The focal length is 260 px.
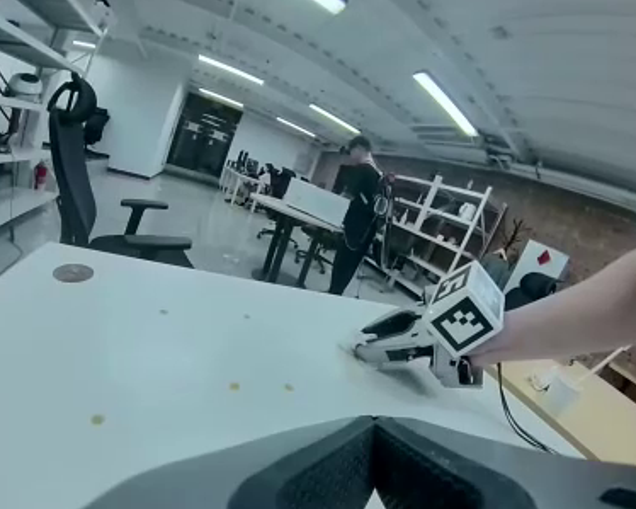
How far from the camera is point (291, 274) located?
2953 mm

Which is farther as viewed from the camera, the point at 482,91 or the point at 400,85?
the point at 400,85

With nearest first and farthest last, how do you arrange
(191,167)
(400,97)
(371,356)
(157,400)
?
(157,400)
(371,356)
(400,97)
(191,167)

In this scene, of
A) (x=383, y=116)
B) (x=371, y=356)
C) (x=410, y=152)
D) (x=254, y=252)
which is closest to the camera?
(x=371, y=356)

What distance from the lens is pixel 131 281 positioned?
34.1cm

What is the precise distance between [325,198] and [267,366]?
202.4 centimetres

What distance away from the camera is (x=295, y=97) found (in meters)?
5.089

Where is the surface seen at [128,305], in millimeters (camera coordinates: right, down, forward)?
(-236, 55, 289)

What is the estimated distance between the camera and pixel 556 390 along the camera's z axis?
1.111 feet

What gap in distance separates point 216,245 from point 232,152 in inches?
156.11

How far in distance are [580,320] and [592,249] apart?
3.726 meters

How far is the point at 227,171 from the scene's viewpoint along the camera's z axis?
625.0 cm

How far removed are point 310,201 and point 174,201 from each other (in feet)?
10.791

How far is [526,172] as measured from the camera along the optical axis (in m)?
2.890

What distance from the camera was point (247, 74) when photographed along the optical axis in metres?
4.479

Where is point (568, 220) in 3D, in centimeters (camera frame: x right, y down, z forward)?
(330.3, -59.3, 249.6)

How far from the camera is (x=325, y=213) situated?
2.212 m

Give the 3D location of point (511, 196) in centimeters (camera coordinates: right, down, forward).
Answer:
(289.6, -99.1, 327.7)

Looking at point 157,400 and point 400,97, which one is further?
point 400,97

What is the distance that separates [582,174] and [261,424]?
4.573 meters

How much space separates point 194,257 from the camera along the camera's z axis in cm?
250.0

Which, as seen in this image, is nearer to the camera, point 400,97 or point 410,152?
point 400,97

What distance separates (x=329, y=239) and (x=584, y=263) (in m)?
3.380
